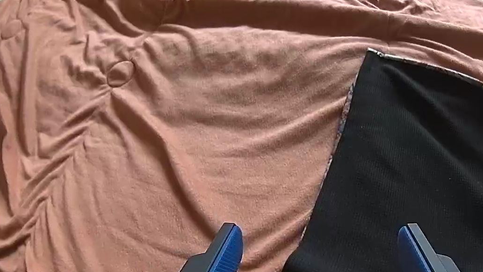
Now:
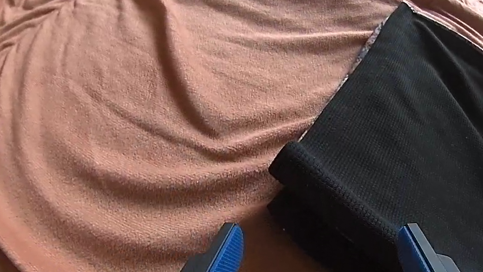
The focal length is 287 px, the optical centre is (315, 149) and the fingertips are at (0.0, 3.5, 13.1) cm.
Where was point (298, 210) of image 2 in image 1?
out of view
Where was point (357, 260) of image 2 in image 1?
out of view
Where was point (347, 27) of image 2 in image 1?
[322, 102]
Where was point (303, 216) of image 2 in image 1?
out of view
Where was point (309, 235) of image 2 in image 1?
out of view
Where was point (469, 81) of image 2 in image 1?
[447, 113]
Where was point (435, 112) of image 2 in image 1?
[416, 163]
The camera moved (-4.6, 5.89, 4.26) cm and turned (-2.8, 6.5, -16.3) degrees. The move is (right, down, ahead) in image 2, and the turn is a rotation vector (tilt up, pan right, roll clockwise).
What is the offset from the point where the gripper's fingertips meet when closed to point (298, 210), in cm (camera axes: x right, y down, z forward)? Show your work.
In image 1: out of view, so can't triangulate
Estimated depth ≈ 15.8 cm
Right of the camera = (x − centre x) × depth / focal length = (298 − 315) × 15.8 / 287 = -0.9 cm
Down from the camera = (y − centre y) × depth / focal length = (210 − 149) × 15.8 / 287 = 3.4 cm
From the fingertips = (right, down, depth) − fingertips = (-0.9, 3.4, 15.8) − (0.0, 3.5, 13.1) = (-0.9, -0.1, 2.7) cm
Between the fingers? no
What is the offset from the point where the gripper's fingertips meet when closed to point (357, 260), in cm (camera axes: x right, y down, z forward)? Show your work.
In image 1: out of view, so can't triangulate
Estimated depth ≈ 15.2 cm
Right of the camera ≈ 2.4 cm
Down from the camera ≈ 6.3 cm
From the fingertips = (right, down, depth) − fingertips = (2.4, 6.3, 15.2) − (0.0, 3.5, 13.1) = (2.4, 2.8, 2.1) cm
Between the fingers? no
